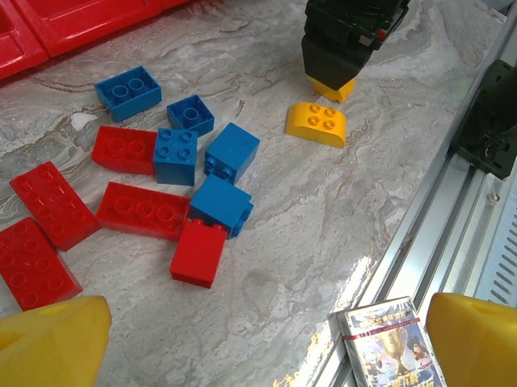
Edge to edge, the blue brick seen at (132, 92) spans 5.0 cm.
From the image, the width of the small orange-yellow brick seen at (317, 122) is estimated at 3.5 cm.
The true length of the small orange-yellow brick seen at (317, 122), not its pixel size, is 6.0 cm.
